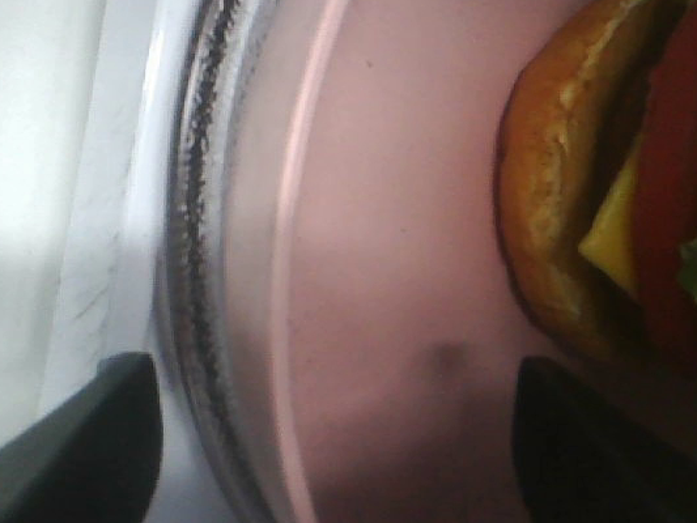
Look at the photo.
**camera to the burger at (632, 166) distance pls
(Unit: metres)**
0.138

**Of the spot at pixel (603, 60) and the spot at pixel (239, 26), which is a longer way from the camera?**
spot at pixel (603, 60)

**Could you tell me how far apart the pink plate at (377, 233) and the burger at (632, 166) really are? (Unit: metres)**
0.056

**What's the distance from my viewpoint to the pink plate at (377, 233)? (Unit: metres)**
0.150

